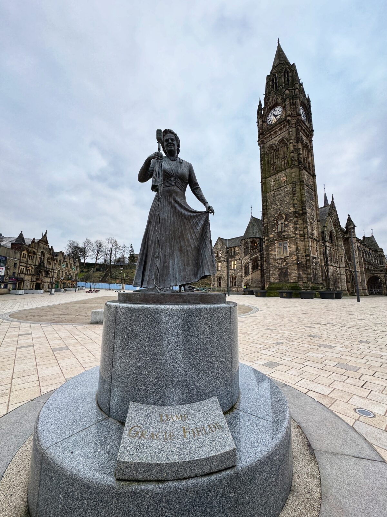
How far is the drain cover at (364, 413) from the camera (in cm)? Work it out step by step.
Opposite edges: (354, 409), (375, 415)
Actual size ≈ 24.8 cm
Size in pixels = √((375 − 354)² + (415 − 409)²) = 22 px
Focal length ≈ 220 px
Distance = focal length × actual size / size in pixels = 220 × 24.8 / 22 = 248.0 cm
